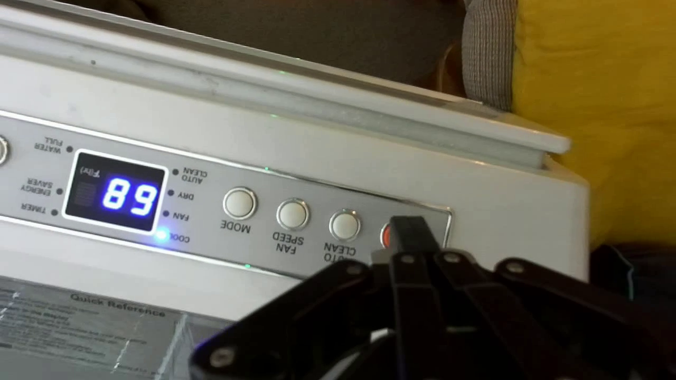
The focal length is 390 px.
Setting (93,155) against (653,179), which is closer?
(93,155)

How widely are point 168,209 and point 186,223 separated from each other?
11 millimetres

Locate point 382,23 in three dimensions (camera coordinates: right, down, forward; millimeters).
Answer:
(105, -422, 965)

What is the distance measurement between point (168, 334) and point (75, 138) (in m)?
0.12

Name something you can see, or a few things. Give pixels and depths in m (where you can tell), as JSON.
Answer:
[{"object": "COOL light", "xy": [161, 235], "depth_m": 0.186}, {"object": "red button", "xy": [385, 236]}]

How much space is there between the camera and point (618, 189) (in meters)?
0.47

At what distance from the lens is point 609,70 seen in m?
0.42

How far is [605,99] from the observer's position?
0.43 meters

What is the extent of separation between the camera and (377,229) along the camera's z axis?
7.57 inches

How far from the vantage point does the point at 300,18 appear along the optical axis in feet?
3.15

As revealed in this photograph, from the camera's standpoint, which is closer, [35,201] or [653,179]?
[35,201]

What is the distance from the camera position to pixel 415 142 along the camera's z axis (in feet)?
0.64

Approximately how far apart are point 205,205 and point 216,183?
0.01 meters

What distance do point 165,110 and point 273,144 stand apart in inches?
2.12

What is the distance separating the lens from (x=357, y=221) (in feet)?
0.62

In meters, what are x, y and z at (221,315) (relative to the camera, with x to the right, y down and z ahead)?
(-0.058, 0.060, 0.190)

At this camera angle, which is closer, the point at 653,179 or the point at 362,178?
the point at 362,178

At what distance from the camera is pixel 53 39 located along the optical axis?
0.634 ft
